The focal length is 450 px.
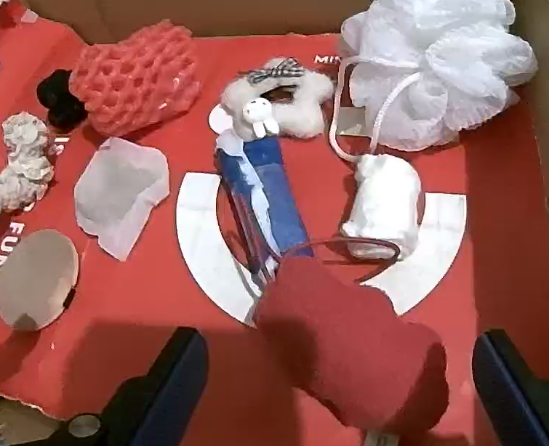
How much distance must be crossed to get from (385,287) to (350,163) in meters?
0.07

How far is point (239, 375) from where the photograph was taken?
0.17 m

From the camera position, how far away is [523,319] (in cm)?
15.1

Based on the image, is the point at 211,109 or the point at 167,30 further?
the point at 211,109

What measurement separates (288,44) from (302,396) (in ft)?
0.70

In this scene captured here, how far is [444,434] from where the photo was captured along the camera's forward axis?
144 mm

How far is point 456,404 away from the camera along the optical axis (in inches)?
5.87

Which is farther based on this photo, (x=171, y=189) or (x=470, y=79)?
(x=171, y=189)

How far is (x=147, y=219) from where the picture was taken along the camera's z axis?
8.24 inches

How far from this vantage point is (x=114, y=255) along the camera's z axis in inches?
7.92

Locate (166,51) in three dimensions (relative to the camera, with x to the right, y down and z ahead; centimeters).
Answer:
(-5.9, -9.0, 22.2)

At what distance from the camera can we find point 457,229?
188mm

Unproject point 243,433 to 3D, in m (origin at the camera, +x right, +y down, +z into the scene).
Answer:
(-0.014, 0.079, 0.156)

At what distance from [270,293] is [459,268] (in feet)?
0.28

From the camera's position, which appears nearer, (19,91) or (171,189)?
(171,189)

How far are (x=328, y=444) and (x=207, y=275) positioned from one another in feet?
0.29

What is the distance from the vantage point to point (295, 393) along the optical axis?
0.534 ft
